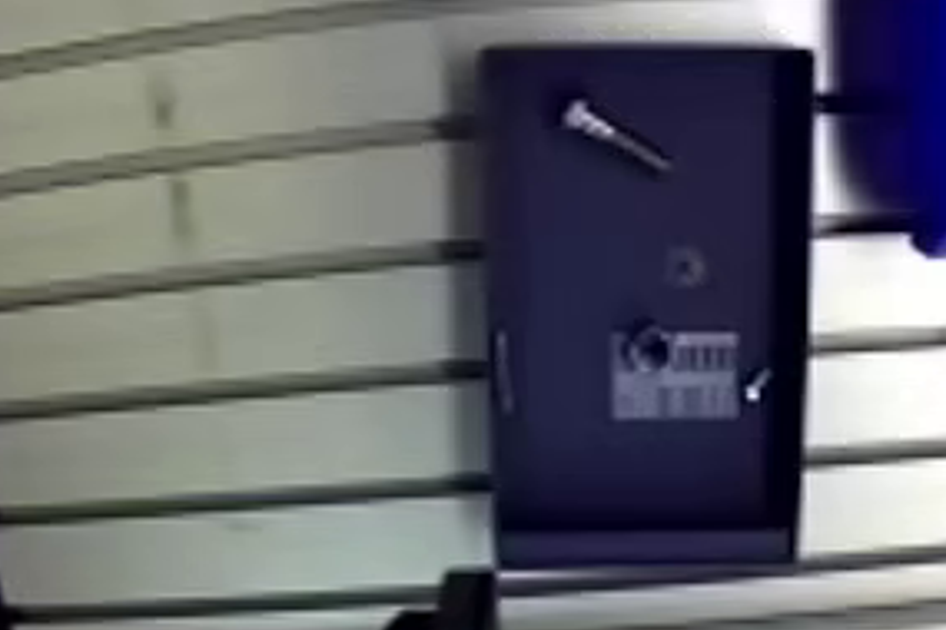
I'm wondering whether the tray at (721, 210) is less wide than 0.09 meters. No.
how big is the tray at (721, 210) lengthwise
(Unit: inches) Approx. 8.2 inches.
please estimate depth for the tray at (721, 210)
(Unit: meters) Approx. 0.499 meters.
